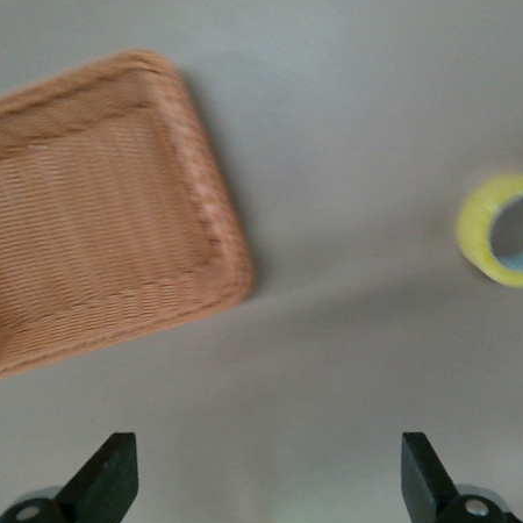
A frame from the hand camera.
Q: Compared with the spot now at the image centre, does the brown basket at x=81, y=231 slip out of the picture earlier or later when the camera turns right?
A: earlier
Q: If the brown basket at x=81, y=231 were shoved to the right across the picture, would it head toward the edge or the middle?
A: the middle
